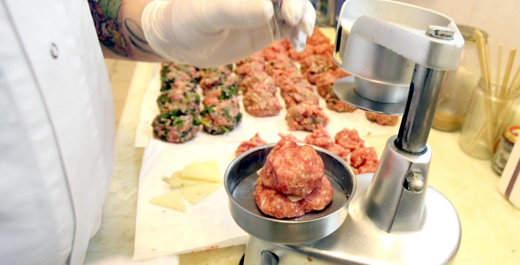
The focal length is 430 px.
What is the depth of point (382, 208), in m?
0.41
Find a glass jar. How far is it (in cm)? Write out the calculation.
Position in the image: (459, 84)
Endpoints: (445, 130), (475, 27)
Size in the image = sqrt((475 - 445)**2 + (130 - 27)**2) = 107 px
Real size ~ 18.0 cm
Depth = focal length * real size / size in the image = 430 * 18.0 / 107 = 72.3 cm
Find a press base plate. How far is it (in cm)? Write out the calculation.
Position in the image: (363, 102)
Endpoints: (333, 85), (402, 114)
Size in the image = sqrt((402 - 333)**2 + (114 - 85)**2) = 75 px
Real size ~ 6.8 cm
Depth = focal length * real size / size in the image = 430 * 6.8 / 75 = 39.0 cm
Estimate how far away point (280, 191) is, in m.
0.39
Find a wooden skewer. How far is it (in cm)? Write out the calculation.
Position in the image: (487, 81)
Endpoints: (478, 29), (489, 145)
Size in the image = sqrt((489 - 478)**2 + (145 - 29)**2) = 117 px
Real size ~ 17.3 cm
Depth = focal length * real size / size in the image = 430 * 17.3 / 117 = 63.6 cm
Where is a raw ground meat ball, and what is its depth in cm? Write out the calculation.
Position in the image: (288, 206)
Endpoints: (256, 202), (331, 197)
Size in the image = sqrt((331 - 256)**2 + (202 - 197)**2) = 75 px
Real size ~ 6.9 cm
Depth = focal length * real size / size in the image = 430 * 6.9 / 75 = 39.6 cm
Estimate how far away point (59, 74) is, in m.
0.37
